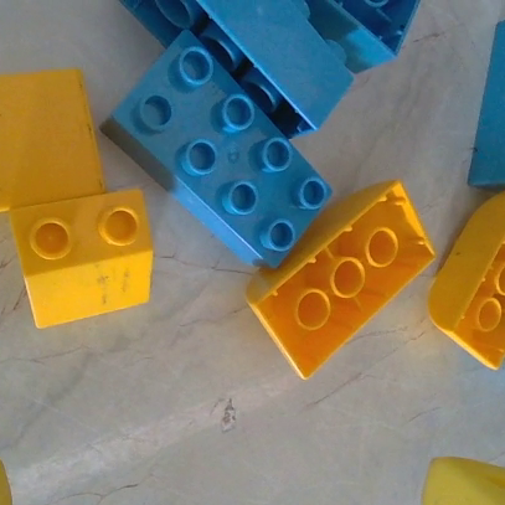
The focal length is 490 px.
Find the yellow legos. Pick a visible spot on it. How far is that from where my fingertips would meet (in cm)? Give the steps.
Where the fingertips would meet: at (216, 483), depth: about 9.3 cm
Yellow legos: at (84, 254), depth: about 11.5 cm
Ahead = object depth - fingertip depth = 11.5 - 9.3 = 2.2 cm
Right of the fingertips: about -3.1 cm
Down from the fingertips: about -4.6 cm
Distance = sqrt(ahead^2 + right^2 + down^2) = sqrt(2.2^2 + (-3.1)^2 + (-4.6)^2) = 6.0 cm
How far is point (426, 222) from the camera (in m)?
0.191
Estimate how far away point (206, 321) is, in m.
0.161
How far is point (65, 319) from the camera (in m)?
0.130
